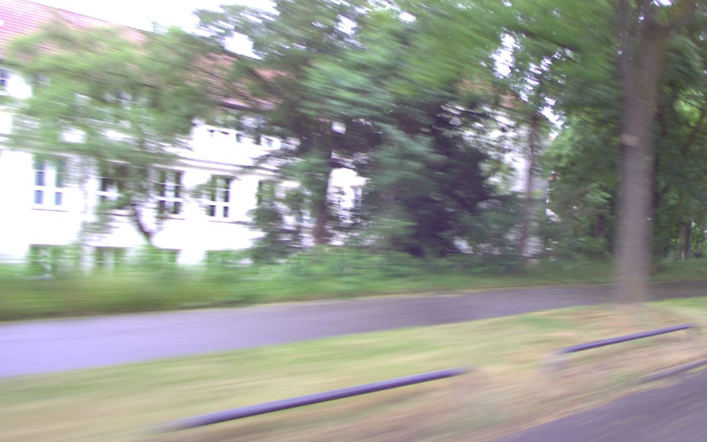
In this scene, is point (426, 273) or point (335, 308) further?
point (426, 273)

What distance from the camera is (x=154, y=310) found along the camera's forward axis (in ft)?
27.2

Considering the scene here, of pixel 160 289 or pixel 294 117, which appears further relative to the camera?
pixel 294 117

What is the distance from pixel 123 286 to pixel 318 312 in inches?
108

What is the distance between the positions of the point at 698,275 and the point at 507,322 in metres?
14.6

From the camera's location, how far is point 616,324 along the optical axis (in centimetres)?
728

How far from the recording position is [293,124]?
18.2 m

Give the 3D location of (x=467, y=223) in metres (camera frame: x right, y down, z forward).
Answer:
(2.89, 0.07, 14.43)

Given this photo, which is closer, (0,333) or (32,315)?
(0,333)

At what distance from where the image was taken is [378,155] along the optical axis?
12.0 metres

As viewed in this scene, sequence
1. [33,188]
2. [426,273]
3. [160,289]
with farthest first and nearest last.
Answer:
[33,188]
[426,273]
[160,289]

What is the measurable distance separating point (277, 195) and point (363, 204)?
22.9 ft

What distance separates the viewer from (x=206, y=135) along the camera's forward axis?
3249cm

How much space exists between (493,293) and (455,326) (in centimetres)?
437

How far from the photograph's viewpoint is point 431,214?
1437 centimetres

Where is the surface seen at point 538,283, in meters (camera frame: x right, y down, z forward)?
(4.41, 1.43, 13.45)

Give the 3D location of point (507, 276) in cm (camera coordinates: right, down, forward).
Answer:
(368, 129, 1355)

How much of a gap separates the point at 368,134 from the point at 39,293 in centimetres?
937

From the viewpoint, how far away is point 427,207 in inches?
565

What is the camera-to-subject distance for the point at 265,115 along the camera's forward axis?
15948 millimetres

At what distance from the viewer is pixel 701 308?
29.8 ft

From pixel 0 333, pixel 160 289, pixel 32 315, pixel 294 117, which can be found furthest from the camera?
pixel 294 117

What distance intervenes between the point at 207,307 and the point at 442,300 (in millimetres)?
3914
